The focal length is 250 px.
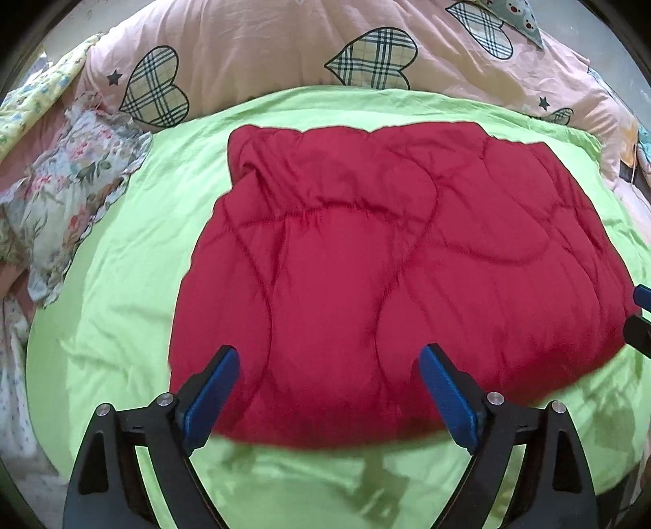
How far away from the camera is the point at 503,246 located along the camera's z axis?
15.2cm

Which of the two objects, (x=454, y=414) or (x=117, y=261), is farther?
(x=117, y=261)

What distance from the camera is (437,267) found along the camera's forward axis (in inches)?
6.16

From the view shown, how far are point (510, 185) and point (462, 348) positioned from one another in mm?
169

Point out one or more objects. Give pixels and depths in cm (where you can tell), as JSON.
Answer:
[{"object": "floral cloth", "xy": [68, 195]}, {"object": "red quilted padded garment", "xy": [387, 265], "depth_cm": 16.5}, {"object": "lime green sheet", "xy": [121, 285], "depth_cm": 28.5}]

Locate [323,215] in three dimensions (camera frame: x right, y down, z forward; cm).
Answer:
(-0.1, -4.2, 19.5)

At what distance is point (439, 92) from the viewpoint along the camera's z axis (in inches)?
16.52

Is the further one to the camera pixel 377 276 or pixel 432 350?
pixel 377 276

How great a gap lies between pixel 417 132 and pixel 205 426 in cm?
31.0

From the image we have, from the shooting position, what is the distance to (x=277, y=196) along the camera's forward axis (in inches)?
8.15

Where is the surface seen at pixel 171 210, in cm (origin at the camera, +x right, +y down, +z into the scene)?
(-24.7, -9.3, 34.7)

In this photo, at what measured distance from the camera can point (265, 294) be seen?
158 mm

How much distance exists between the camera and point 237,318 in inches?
5.88

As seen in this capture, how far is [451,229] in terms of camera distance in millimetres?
172

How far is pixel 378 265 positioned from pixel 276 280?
0.223 ft

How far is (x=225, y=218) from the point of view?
191 millimetres

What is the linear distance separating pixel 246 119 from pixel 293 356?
1.516ft

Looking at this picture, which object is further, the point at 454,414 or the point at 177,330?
the point at 177,330
